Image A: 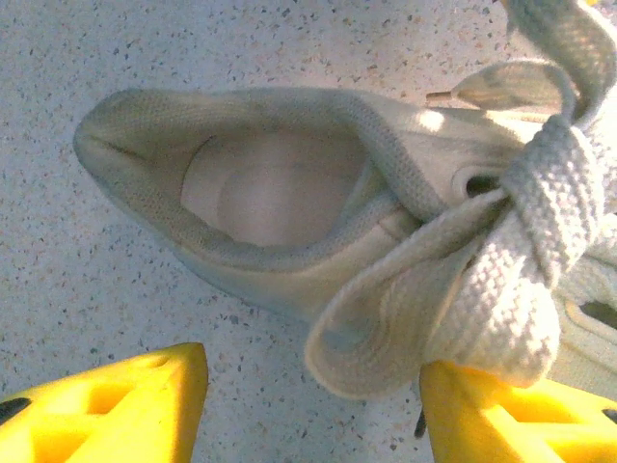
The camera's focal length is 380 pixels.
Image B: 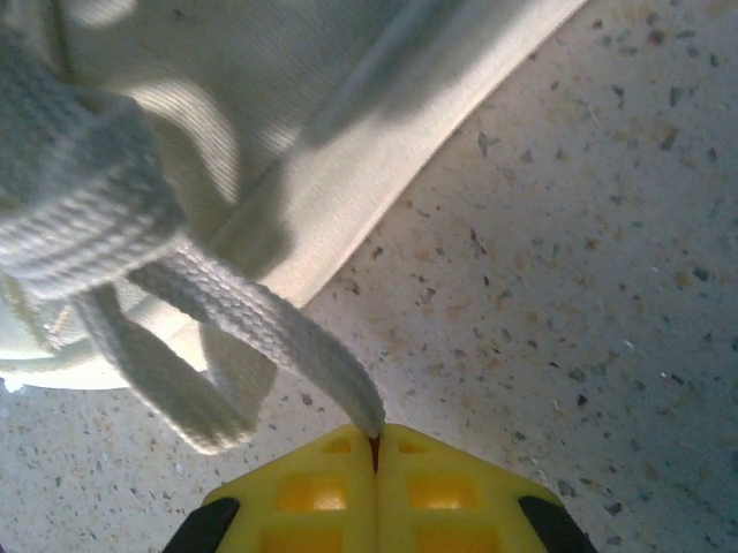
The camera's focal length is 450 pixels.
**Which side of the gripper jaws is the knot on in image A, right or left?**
Right

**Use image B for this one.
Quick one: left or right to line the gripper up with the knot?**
Left

